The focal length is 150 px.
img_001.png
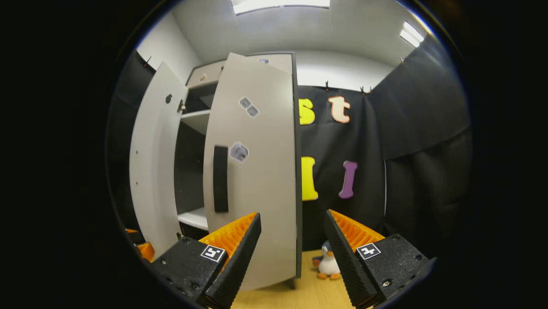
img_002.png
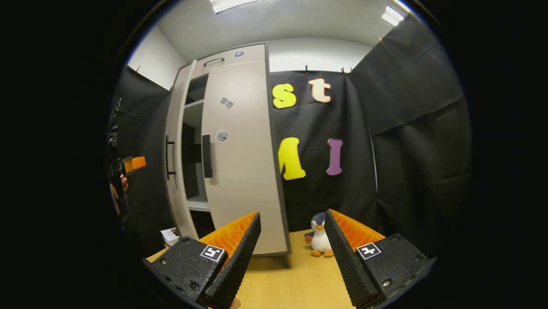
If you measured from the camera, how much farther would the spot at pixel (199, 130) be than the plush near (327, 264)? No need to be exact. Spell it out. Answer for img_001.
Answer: three hundred five millimetres
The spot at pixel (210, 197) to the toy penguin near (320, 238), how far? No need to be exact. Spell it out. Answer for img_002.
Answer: four hundred fifty-nine millimetres
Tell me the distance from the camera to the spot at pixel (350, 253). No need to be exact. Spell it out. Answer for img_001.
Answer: sixty-one millimetres
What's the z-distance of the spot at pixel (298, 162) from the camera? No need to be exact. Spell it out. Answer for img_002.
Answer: nine hundred fifty-six millimetres
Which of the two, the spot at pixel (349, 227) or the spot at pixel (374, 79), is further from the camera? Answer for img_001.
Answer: the spot at pixel (374, 79)
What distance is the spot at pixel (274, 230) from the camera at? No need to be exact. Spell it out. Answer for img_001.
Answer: three hundred forty-nine millimetres
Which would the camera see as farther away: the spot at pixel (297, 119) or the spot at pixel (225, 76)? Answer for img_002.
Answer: the spot at pixel (297, 119)
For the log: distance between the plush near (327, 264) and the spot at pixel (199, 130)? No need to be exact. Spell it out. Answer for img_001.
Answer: nine hundred eighteen millimetres
